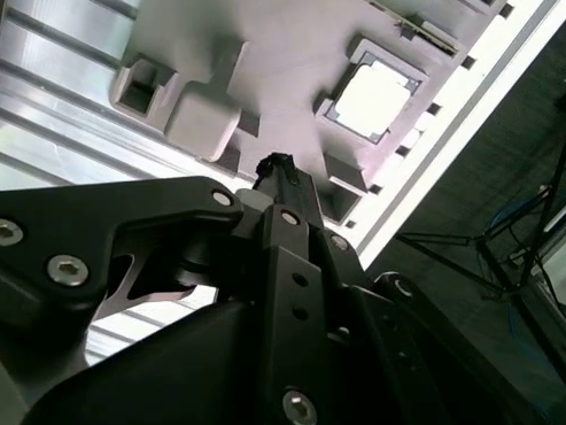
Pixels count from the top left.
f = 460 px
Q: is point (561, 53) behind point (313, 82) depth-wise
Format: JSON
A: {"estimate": true}
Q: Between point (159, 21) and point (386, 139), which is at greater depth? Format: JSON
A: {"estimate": "point (386, 139)"}
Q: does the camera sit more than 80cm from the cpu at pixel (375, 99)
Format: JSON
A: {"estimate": false}
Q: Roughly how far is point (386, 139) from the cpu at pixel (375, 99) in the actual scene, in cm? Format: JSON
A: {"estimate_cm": 4.3}
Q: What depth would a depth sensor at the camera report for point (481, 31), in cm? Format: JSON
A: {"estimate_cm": 32.4}
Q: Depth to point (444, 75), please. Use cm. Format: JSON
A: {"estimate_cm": 33.9}
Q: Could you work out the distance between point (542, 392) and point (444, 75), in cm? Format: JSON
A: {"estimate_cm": 191.7}
